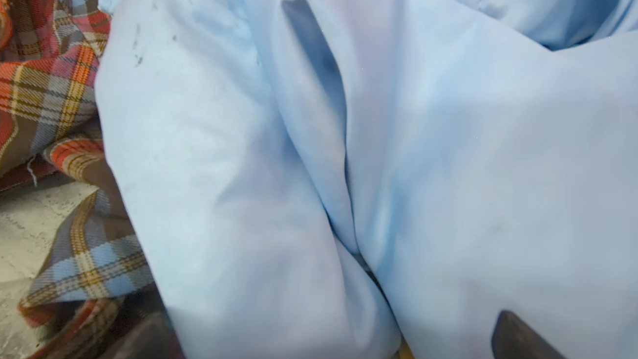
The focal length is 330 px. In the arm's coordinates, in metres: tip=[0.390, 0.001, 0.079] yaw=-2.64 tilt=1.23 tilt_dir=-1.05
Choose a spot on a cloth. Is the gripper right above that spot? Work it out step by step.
Cloth: pixel (414, 51)
Spot straight below the gripper: (325, 339)
Error right in the picture ≈ 0.036 m
Error up in the picture ≈ 0.075 m
Picture right, in the arm's axes = (cos(yaw), sin(yaw)) = (cos(-2.64), sin(-2.64)) = (-0.877, -0.481)
Picture up, in the arm's axes = (-sin(yaw), cos(yaw)) = (0.481, -0.877)
Move = error right × picture right + error up × picture up = 0.036 × (-0.877, -0.481) + 0.075 × (0.481, -0.877) = (0.005, -0.083) m
Goal = tip + move = (0.390, 0.001) + (0.005, -0.083) = (0.395, -0.082) m
Length of the move = √(0.005² + (-0.083)²) = 0.083 m
Lined up (within 0.02 m)? 0.083 ≥ 0.02, so no
